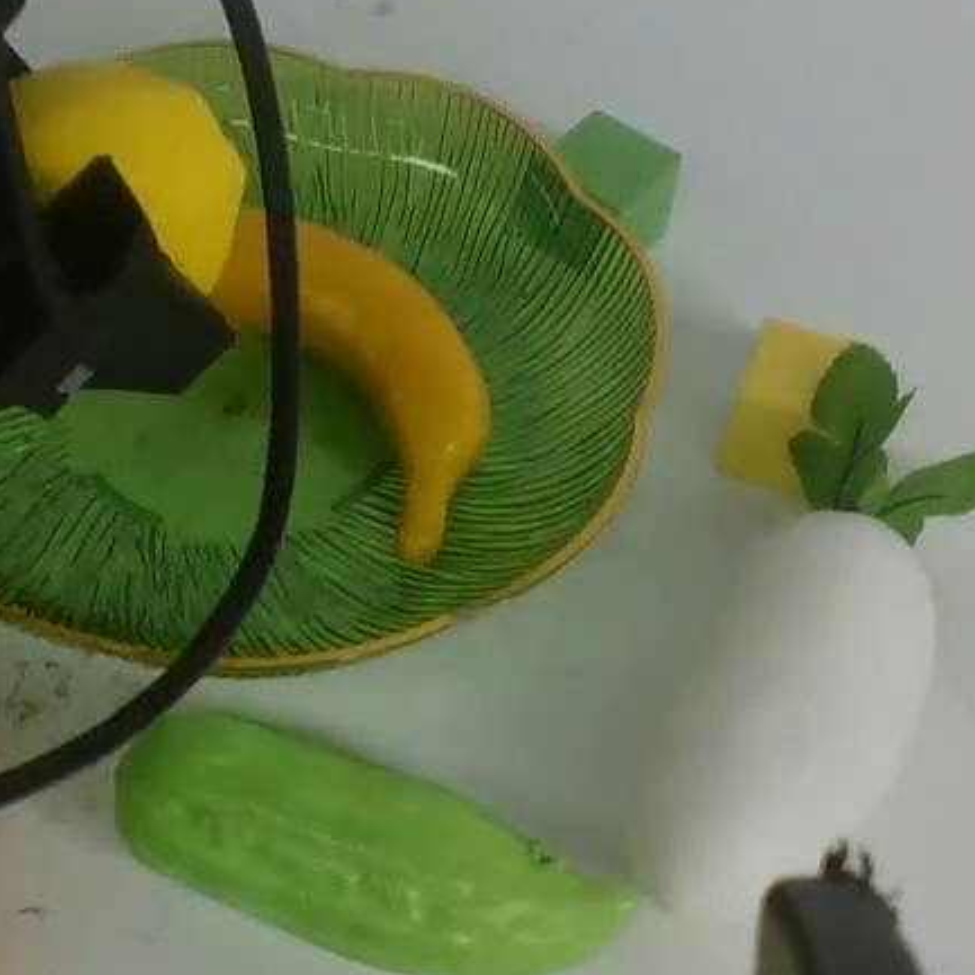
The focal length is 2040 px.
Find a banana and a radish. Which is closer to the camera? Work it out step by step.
Banana: at (379, 334), depth ≈ 58.3 cm
Radish: at (800, 701), depth ≈ 49.4 cm
Comparison: 49.4 < 58.3
Closer to the camera: radish
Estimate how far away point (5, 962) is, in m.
0.507
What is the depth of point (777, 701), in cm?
49.5
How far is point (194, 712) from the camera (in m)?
0.506
